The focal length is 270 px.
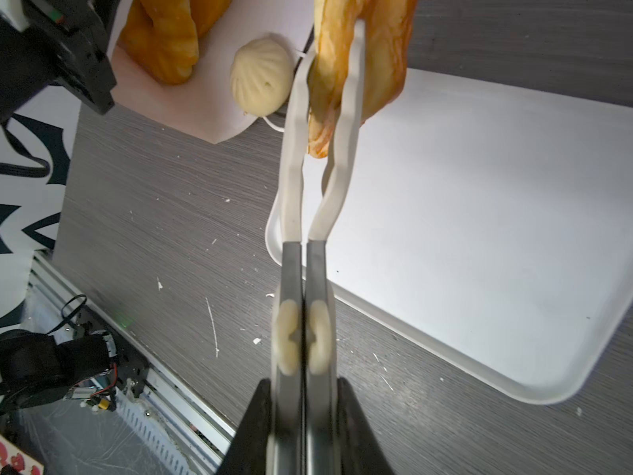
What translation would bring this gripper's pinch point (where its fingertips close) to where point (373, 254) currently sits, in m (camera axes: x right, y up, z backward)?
(0.064, 0.034, -0.188)

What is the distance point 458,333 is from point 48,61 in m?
0.366

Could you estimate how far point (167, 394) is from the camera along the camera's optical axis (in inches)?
15.61

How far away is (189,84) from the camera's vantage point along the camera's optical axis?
0.359m

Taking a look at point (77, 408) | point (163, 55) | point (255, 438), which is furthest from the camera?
point (77, 408)

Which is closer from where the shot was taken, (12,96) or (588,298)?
(12,96)

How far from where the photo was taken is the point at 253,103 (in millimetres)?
303

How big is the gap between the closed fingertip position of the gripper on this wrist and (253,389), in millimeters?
290

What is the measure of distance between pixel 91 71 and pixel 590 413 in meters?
0.430

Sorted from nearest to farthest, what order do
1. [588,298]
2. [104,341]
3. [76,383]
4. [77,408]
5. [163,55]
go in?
[588,298]
[163,55]
[76,383]
[104,341]
[77,408]

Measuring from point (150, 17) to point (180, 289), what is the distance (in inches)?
12.70

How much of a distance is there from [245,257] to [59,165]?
1.723ft

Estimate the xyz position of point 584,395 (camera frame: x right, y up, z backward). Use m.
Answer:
(0.213, -0.117, -0.221)

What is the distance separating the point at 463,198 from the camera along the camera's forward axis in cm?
25.1

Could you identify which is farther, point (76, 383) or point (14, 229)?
point (14, 229)

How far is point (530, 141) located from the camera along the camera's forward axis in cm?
23.4

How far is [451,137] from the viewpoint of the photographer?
0.839ft

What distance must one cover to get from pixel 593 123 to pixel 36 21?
1.232 ft

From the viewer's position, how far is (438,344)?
0.257 metres

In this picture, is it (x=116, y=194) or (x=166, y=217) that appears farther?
(x=116, y=194)

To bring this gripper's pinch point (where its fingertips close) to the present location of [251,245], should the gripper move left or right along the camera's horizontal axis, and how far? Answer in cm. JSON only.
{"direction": "left", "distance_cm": 8.0}

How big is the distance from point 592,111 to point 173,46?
0.421m

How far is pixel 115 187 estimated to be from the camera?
45.0cm

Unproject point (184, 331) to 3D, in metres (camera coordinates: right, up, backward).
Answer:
(-0.198, -0.131, -0.387)

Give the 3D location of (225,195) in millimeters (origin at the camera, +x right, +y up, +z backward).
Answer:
(-126, 54, -359)

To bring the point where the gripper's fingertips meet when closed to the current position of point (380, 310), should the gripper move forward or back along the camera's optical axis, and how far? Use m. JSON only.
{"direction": "forward", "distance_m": 0.185}

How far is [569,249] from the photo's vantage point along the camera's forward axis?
224 mm
